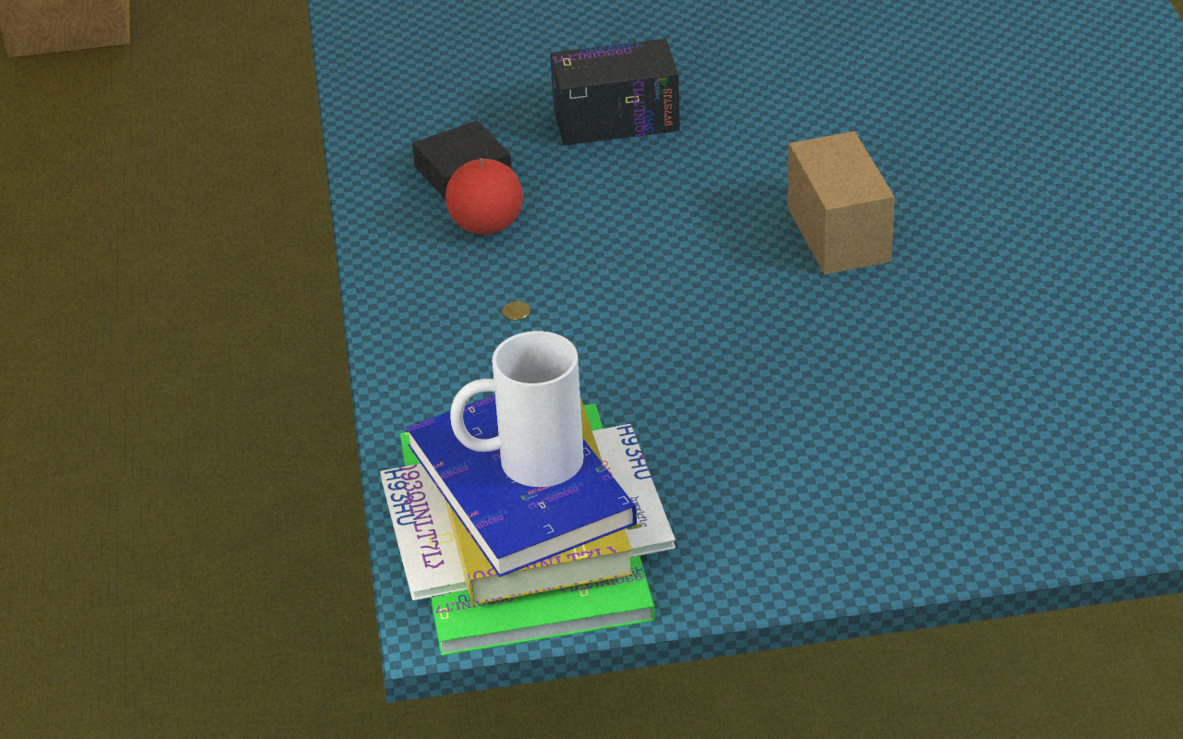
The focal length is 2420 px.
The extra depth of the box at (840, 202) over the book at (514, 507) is twenty-nine centimetres.
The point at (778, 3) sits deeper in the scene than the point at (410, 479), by fifty-nine centimetres.
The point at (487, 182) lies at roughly two hundred twenty-four centimetres from the camera.
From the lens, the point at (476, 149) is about two hundred thirty-four centimetres away.
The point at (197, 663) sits three hundred two centimetres from the camera.
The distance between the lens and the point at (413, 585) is one hundred eighty-nine centimetres.
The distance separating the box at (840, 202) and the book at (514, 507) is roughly forty-eight centimetres.
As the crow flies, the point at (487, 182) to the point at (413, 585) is forty-nine centimetres.
